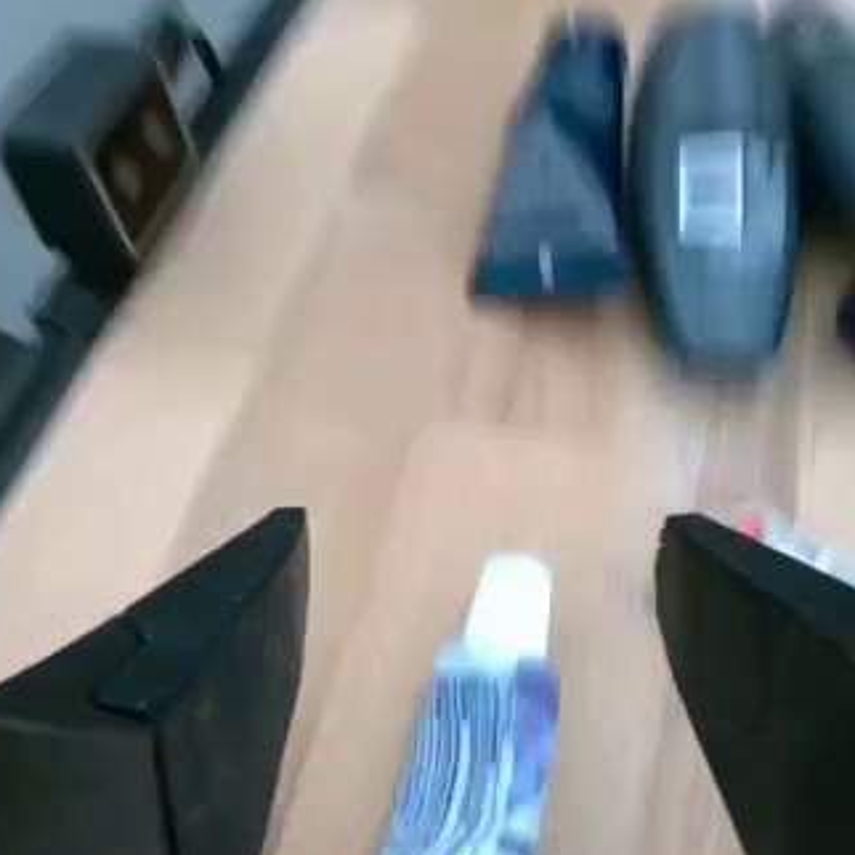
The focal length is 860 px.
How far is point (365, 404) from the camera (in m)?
0.226
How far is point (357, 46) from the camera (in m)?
0.309
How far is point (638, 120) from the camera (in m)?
0.245
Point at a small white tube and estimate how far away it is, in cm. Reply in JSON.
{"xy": [466, 720], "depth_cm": 16.4}
